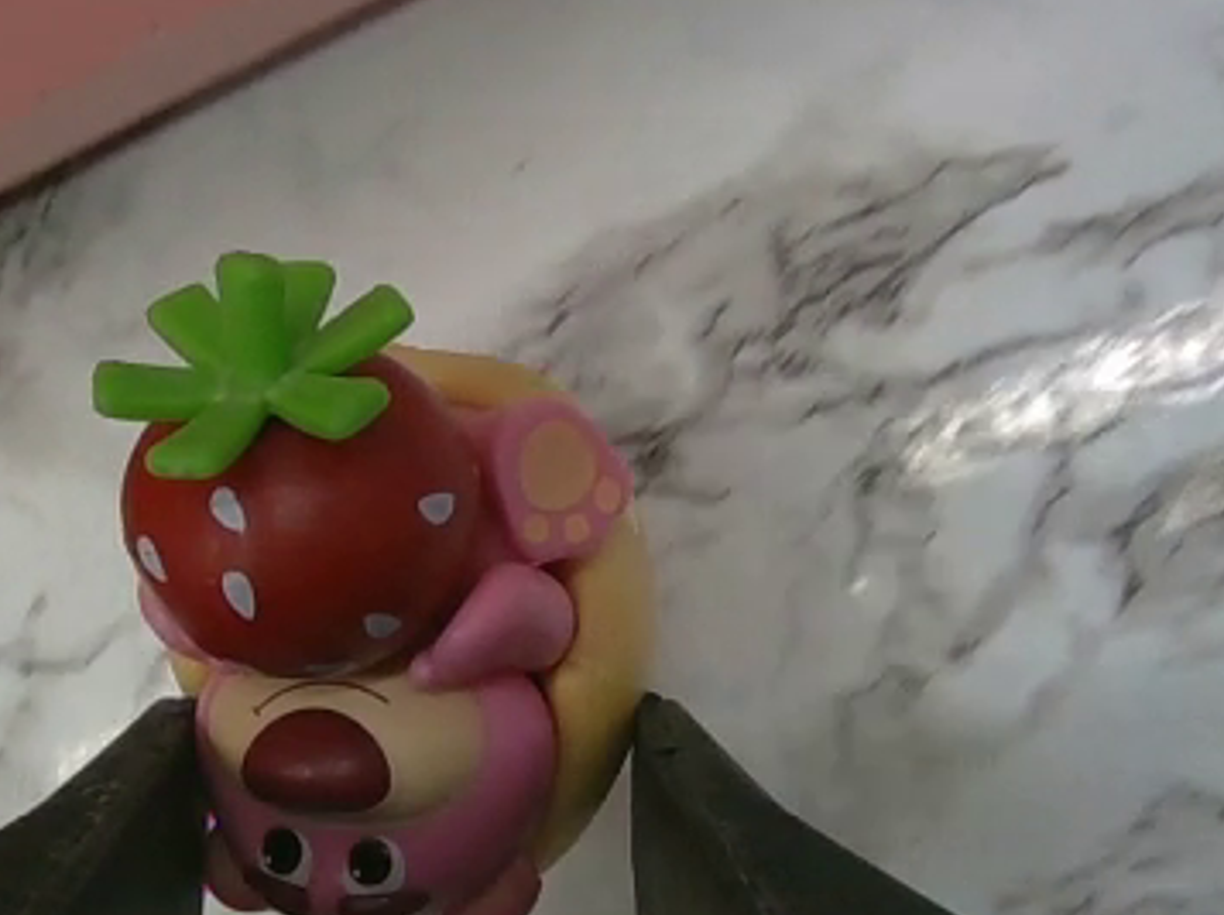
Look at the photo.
Any idea how wide the strawberry figurine is? Give it in centimeters.
My estimate is 3.1 centimeters.

Which has more distance from the camera: the marble or the strawberry figurine?
The marble sits farther back.

